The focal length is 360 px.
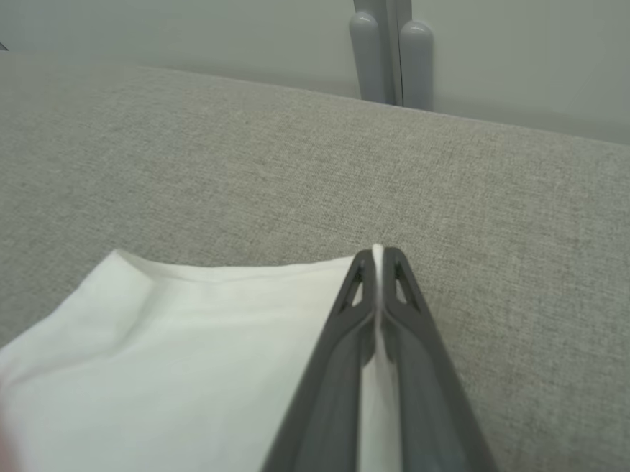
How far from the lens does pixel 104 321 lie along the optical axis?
15.3cm

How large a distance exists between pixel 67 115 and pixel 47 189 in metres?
0.069

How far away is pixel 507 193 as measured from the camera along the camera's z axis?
15.5 centimetres

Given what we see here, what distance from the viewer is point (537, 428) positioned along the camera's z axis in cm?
10.6

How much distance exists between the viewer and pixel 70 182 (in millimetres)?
210

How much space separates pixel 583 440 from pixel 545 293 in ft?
0.167

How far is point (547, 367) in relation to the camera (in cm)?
11.4

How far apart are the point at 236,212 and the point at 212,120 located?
0.075 m

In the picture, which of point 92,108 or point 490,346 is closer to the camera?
point 490,346

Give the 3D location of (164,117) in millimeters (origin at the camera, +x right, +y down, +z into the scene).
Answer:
(-91, -72, 229)

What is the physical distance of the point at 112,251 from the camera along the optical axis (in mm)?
171

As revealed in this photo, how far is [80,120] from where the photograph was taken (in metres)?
0.244

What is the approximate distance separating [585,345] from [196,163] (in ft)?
0.647

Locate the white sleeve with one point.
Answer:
(179, 361)

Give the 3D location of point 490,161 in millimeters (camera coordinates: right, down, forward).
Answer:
(87, -37, 166)

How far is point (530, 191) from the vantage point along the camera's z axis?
15.3 centimetres

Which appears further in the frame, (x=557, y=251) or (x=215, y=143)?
(x=215, y=143)

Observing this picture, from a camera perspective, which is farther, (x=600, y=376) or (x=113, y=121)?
(x=113, y=121)
